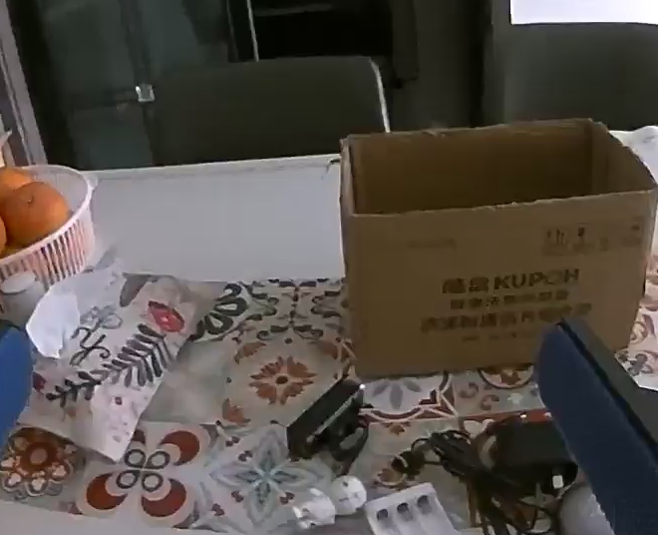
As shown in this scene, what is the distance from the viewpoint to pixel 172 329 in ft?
1.69

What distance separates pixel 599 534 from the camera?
323 mm

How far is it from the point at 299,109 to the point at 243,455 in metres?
0.58

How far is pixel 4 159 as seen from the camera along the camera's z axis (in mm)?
1778

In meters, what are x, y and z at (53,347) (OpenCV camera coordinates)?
(-0.212, 0.069, 0.443)

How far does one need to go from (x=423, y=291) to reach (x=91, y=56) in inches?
65.15

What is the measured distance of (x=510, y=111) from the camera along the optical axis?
98.2 cm

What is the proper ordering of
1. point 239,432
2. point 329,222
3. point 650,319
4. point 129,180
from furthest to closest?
1. point 129,180
2. point 329,222
3. point 650,319
4. point 239,432

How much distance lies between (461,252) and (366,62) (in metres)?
0.53

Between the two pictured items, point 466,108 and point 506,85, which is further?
point 466,108

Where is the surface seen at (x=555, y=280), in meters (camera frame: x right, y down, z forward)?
(0.164, 0.014, 0.425)

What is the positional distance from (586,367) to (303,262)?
0.55m

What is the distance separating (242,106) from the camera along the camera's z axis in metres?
0.90

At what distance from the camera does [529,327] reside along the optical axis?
0.45 m

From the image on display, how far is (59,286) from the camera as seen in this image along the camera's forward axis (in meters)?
0.43

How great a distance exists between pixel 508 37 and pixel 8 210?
819 mm

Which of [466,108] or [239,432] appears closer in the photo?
[239,432]

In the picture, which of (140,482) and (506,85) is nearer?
(140,482)

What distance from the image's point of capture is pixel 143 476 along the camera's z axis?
0.43 meters

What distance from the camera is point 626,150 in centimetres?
44.5

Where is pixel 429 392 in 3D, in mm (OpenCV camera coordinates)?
(79, 100, 476)

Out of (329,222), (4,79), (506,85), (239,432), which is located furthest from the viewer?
(4,79)

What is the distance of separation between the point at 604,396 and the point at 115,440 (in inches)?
15.43
